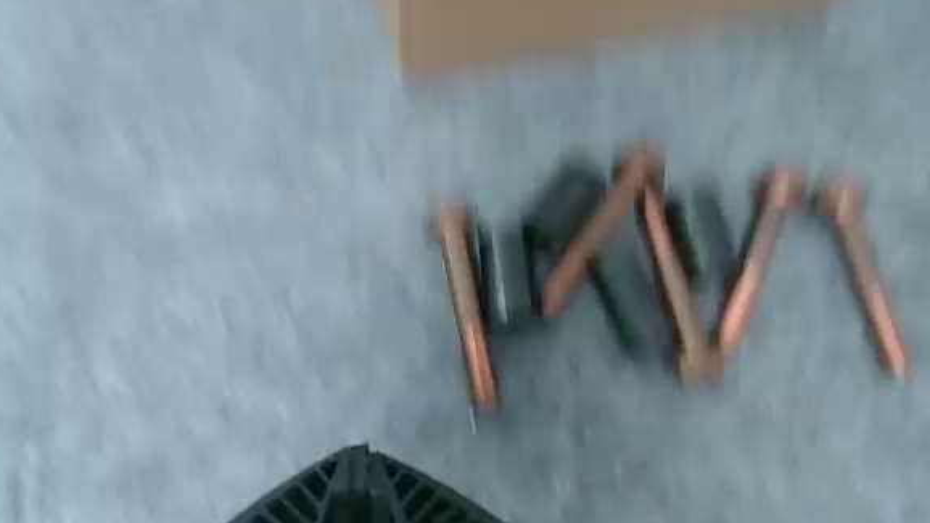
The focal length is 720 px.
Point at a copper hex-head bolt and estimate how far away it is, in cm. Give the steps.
Pixel: (842, 198)
Edges: (835, 178), (890, 373)
Apparent span = sqrt((890 - 835)^2 + (373 - 178)^2) = 203 px
Real span ≈ 7.2 cm
Distance from the camera = focal length * real span / apparent span = 720 * 7.2 / 203 = 25.5 cm
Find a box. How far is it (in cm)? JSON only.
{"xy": [456, 10], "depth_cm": 24.9}
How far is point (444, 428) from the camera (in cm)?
24.5
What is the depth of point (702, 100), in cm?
28.6
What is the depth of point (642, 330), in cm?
24.3
